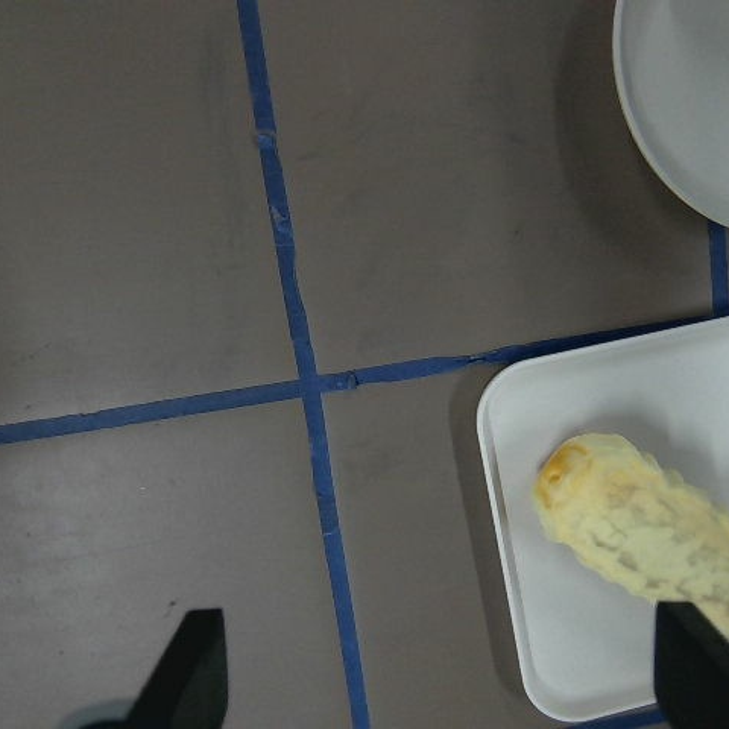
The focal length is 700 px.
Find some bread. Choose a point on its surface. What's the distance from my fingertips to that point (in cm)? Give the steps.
Where the fingertips would meet: pixel (436, 623), depth ≈ 16.0 cm
Bread: pixel (634, 523), depth ≈ 36.8 cm
Ahead = object depth - fingertip depth = 36.8 - 16.0 = 20.8 cm
Right of the fingertips ≈ 11.8 cm
Down from the fingertips ≈ 2.6 cm
Total distance = sqrt(ahead^2 + right^2 + down^2) = sqrt(20.8^2 + 11.8^2 + 2.6^2) = 24.1 cm
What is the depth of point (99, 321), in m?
0.37
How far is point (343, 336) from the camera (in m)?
0.38
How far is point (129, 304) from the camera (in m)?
0.37
